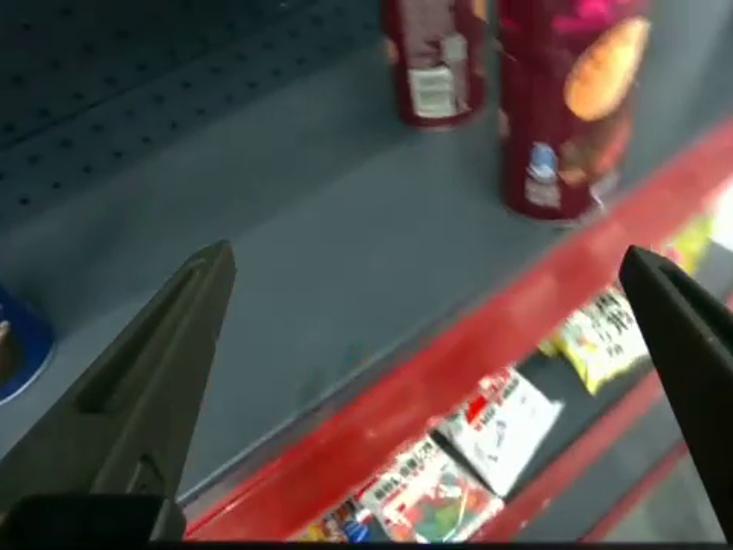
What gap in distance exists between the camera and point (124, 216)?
37.9cm

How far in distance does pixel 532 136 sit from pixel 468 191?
0.236 ft

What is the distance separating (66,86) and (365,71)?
228mm

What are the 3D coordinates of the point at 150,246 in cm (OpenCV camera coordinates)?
(-14.5, -1.9, 34.5)

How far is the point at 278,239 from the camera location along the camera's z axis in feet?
1.037

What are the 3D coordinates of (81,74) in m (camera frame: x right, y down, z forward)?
(-0.205, -0.145, 0.373)

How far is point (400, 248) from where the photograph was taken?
0.931 ft

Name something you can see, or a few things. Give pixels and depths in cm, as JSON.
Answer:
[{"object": "red cans", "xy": [562, 92], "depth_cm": 20.7}]

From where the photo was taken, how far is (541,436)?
598mm

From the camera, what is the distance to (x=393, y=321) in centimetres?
25.2

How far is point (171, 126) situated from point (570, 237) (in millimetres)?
333

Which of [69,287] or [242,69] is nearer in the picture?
[69,287]

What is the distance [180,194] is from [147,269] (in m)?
0.074

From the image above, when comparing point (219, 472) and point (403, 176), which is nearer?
point (219, 472)

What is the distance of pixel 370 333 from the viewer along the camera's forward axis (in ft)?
0.822

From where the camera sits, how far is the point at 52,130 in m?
0.382

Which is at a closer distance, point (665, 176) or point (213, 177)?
point (665, 176)

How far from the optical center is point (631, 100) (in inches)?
8.69
